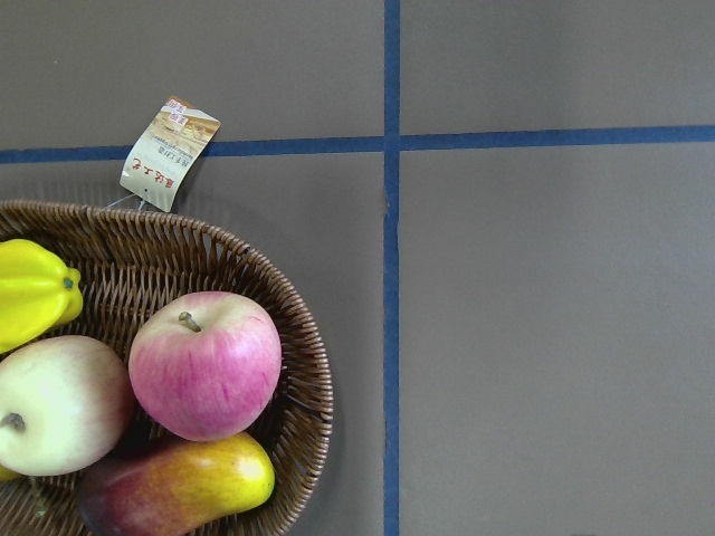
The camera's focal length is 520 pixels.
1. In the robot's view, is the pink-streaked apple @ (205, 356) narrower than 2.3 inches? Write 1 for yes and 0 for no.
0
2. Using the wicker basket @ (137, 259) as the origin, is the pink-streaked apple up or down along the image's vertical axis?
down
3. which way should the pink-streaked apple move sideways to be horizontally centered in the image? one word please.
right
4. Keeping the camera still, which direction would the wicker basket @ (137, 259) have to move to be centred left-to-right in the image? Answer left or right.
right
